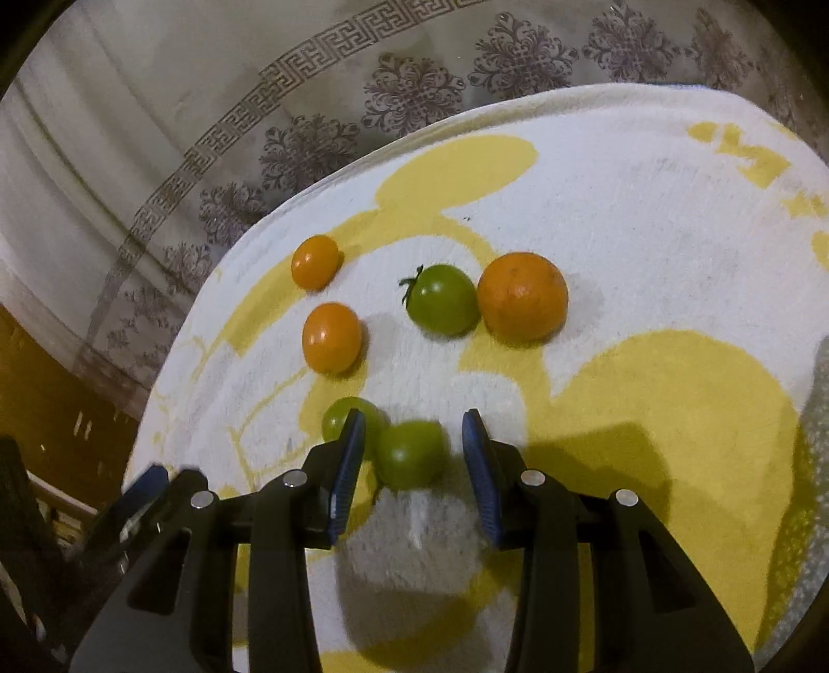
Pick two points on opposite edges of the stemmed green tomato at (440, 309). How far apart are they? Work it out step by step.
Physical size ≈ 3.5 cm
Edges: (434, 265), (445, 338)
Apparent size = √((445 − 434)² + (338 − 265)²) = 74 px
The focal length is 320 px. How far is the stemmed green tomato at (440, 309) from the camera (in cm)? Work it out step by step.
Depth = focal length × physical size ÷ apparent size = 320 × 3.5 ÷ 74 = 15.1 cm
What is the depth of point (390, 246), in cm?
21.8
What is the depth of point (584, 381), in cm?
11.3
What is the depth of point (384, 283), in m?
0.202
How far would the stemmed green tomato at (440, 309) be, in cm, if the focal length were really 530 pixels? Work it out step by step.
Depth = focal length × physical size ÷ apparent size = 530 × 3.5 ÷ 74 = 25.1 cm
